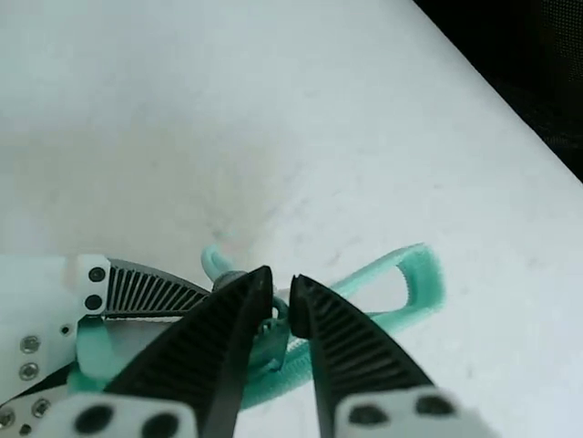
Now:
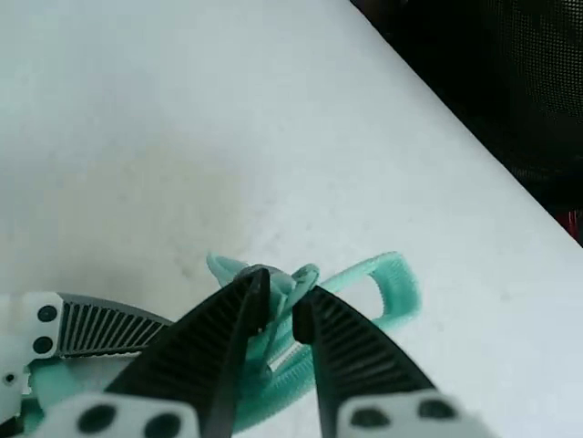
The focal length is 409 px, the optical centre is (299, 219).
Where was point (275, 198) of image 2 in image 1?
[303, 166]
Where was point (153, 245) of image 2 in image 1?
[189, 207]
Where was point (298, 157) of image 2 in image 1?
[326, 127]
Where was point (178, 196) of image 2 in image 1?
[211, 162]
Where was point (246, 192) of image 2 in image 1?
[276, 160]
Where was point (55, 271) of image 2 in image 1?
[99, 228]
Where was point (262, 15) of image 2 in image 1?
out of view
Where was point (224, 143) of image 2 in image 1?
[256, 112]
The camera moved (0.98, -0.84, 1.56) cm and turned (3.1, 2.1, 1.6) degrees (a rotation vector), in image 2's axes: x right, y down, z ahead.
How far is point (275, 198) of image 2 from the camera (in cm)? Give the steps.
Match in image 1: (303, 166)
Lens distortion: small
Corrected for the turn = (303, 166) rotated by (-3.1, -2.1, -1.6) degrees = (287, 188)
Shift in x = 287 - 275 = 12 px
Pixels from centre = 287 - 299 = -12 px
Depth = (focal length × move right - pixels from centre × move ahead) / shift = (409 × 0.98 - (-12) × 1.56) / 12 = (400.82 - (-18.72)) / 12 = 419.54 / 12 = 35.0 cm
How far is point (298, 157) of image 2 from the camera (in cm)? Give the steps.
Match in image 1: (326, 127)
Lens distortion: small
Corrected for the turn = (326, 127) rotated by (-3.1, -2.1, -1.6) degrees = (309, 150)
Shift in x = 309 - 298 = 11 px
Pixels from centre = 309 - 299 = 10 px
Depth = (focal length × move right - pixels from centre × move ahead) / shift = (409 × 0.98 - 10 × 1.56) / 11 = (400.82 - 15.6) / 11 = 385.22 / 11 = 35.0 cm
